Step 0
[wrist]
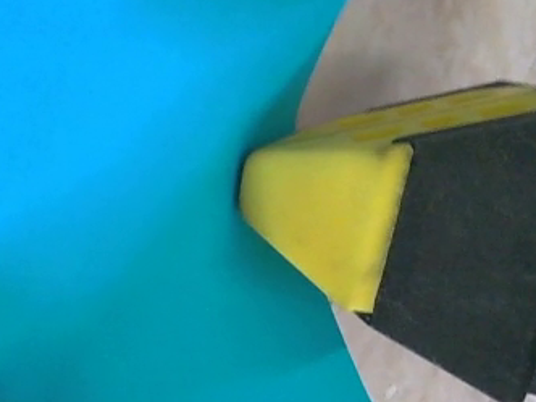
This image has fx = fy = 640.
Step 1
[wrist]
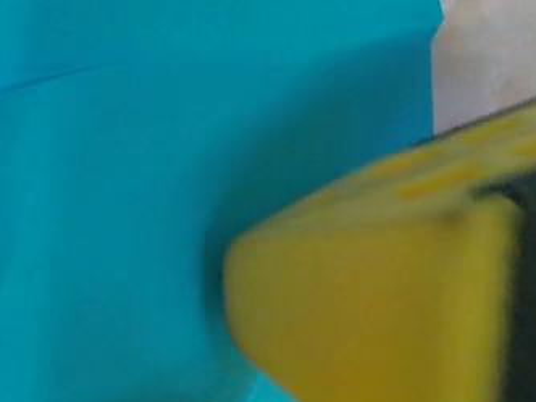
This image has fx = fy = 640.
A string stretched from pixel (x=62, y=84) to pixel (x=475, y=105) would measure 4 inches.
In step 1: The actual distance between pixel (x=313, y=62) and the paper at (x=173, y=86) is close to 1 inch.
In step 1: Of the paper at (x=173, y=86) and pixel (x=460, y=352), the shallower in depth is pixel (x=460, y=352).
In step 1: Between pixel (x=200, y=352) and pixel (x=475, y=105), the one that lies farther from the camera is pixel (x=475, y=105).
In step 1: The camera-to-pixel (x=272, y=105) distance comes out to 4 inches.
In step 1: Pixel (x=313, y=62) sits 4 inches from the camera.
